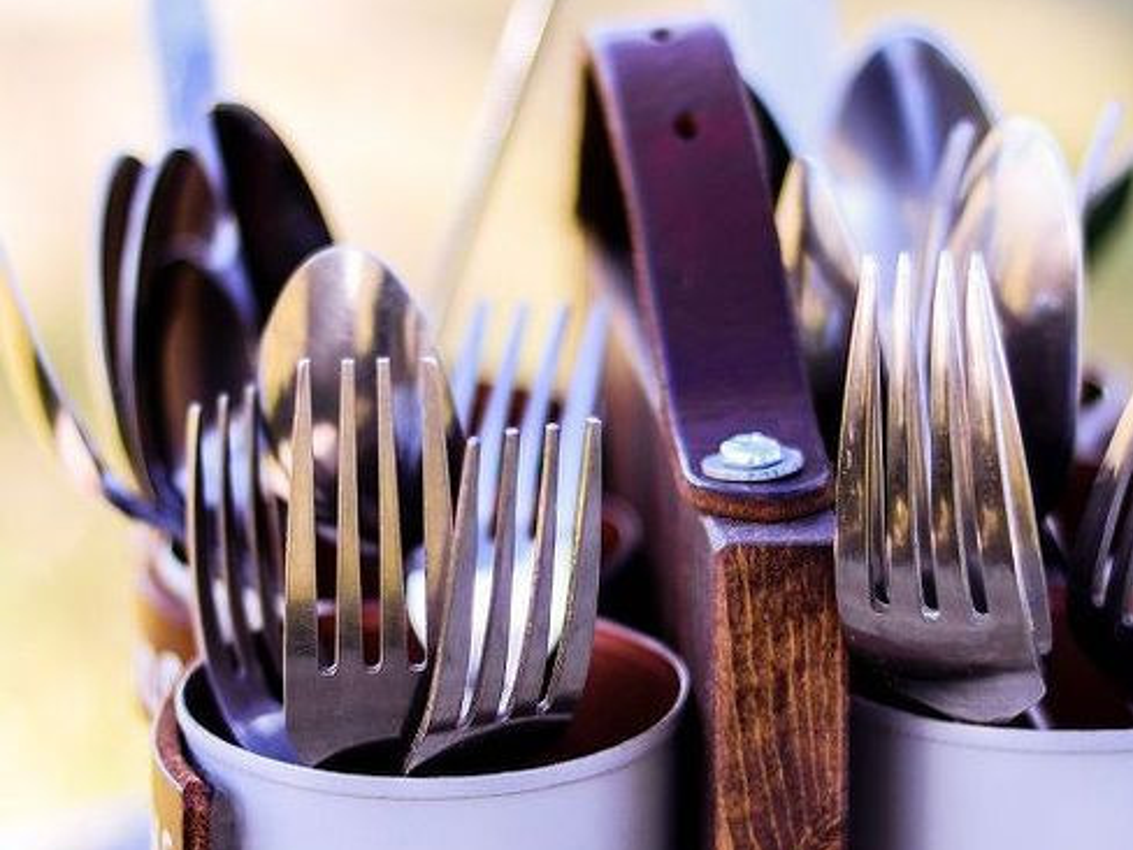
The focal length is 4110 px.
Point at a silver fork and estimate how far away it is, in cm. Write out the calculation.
Pixel: (936, 505)
Opposite edges: (904, 258), (964, 718)
Size in pixels = sqrt((964 - 904)**2 + (718 - 258)**2) = 464 px
Actual size ~ 6.5 cm
Depth = focal length * actual size / size in pixels = 4110 * 6.5 / 464 = 57.6 cm
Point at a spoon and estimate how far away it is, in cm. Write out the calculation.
Pixel: (1029, 284)
Opposite edges: (1011, 117), (1043, 516)
Size in pixels = sqrt((1043 - 1011)**2 + (516 - 117)**2) = 400 px
Actual size ~ 6.2 cm
Depth = focal length * actual size / size in pixels = 4110 * 6.2 / 400 = 63.7 cm
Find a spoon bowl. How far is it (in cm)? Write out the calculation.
Pixel: (337, 335)
Opposite edges: (333, 245), (407, 544)
Size in pixels = sqrt((407 - 333)**2 + (544 - 245)**2) = 308 px
Actual size ~ 4.7 cm
Depth = focal length * actual size / size in pixels = 4110 * 4.7 / 308 = 62.7 cm
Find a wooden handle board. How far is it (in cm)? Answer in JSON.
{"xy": [741, 709], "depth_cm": 58.6}
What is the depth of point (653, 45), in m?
0.66
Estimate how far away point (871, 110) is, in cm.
71.8
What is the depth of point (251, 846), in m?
0.60
